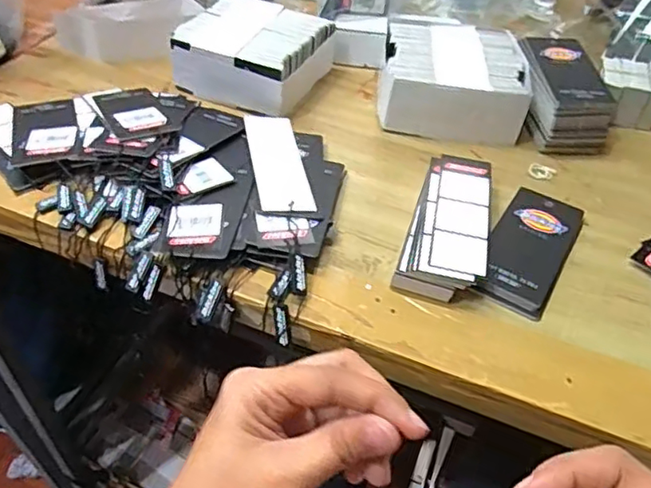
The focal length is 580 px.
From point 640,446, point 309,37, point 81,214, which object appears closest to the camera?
point 640,446

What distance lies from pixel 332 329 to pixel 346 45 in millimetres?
325

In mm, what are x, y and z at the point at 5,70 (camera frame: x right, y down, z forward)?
(-301, -163, 536)

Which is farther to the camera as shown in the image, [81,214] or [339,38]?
[339,38]

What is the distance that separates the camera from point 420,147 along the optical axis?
498mm

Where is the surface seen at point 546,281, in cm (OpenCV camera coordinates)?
(14.5, 2.5, 38.6)

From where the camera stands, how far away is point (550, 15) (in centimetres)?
58.9

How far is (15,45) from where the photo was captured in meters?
0.562

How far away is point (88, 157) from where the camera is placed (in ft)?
1.392

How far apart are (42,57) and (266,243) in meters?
0.352

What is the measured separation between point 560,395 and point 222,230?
0.747ft

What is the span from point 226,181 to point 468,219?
0.569 ft

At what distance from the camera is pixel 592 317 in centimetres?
37.5

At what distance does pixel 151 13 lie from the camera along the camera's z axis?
563 millimetres

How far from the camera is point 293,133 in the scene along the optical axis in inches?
18.65

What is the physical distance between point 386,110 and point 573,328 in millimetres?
229

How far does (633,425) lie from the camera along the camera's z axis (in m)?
0.319

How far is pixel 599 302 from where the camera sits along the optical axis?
1.258ft

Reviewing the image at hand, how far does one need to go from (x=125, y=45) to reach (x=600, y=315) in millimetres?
478

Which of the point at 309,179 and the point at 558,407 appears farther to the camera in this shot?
the point at 309,179

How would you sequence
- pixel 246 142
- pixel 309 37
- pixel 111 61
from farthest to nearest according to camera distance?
1. pixel 111 61
2. pixel 309 37
3. pixel 246 142

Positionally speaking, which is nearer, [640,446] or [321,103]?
[640,446]

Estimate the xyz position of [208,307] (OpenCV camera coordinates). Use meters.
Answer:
(-0.074, 0.040, 0.365)
